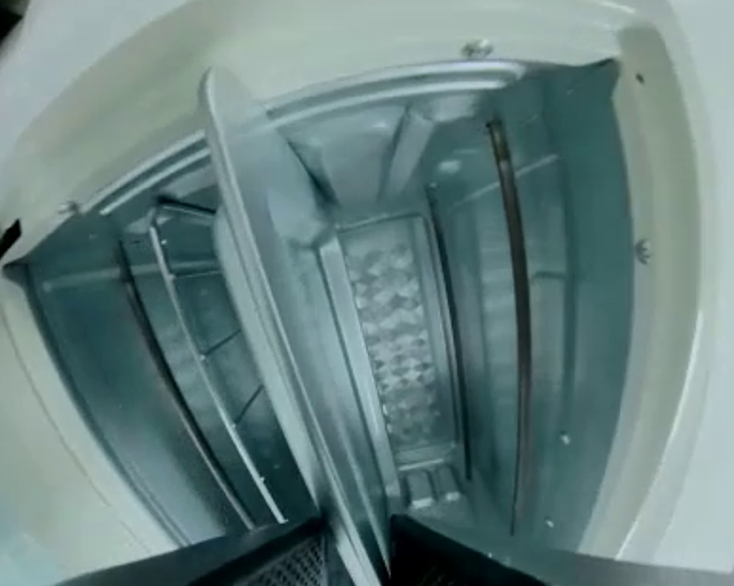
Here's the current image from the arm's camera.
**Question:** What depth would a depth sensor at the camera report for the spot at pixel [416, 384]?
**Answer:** approximately 325 mm

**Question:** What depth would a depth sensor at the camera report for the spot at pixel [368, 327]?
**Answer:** approximately 318 mm

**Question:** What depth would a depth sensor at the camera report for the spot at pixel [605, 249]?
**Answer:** approximately 84 mm

